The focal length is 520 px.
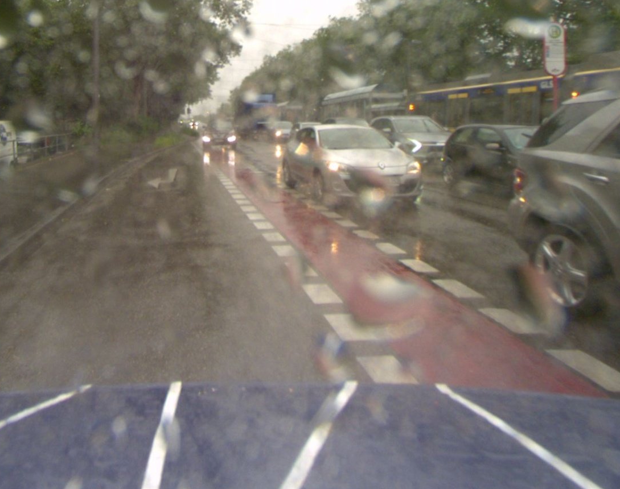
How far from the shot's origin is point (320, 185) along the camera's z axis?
9639 mm

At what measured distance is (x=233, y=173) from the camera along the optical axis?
1600 centimetres

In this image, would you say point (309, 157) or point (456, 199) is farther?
point (456, 199)

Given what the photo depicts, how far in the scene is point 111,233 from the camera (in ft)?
24.8

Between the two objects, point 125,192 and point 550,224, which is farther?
point 125,192

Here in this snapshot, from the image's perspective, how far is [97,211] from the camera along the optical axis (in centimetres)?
909

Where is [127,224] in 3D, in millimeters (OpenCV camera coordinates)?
(-2969, -244, 8222)

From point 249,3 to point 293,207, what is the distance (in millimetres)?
33218

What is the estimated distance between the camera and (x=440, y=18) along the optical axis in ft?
162

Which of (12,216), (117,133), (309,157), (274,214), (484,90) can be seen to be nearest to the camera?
(12,216)

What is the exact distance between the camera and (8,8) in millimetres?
23675

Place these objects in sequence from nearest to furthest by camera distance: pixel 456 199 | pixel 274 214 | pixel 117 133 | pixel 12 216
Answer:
1. pixel 12 216
2. pixel 274 214
3. pixel 456 199
4. pixel 117 133

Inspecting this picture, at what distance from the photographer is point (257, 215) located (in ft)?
30.7

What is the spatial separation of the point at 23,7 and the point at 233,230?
1264 inches

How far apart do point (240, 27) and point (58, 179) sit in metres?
31.4

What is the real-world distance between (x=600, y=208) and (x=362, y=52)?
64321 millimetres

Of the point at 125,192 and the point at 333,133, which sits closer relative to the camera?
the point at 333,133

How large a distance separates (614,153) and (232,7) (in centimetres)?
4076

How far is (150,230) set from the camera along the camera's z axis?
25.5 ft

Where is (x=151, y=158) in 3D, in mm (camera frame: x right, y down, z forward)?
(-6751, -3452, 21254)

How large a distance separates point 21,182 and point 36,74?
26569mm

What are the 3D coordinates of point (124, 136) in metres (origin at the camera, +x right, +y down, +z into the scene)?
(-11.72, -6.54, 31.02)

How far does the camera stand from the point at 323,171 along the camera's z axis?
949 cm
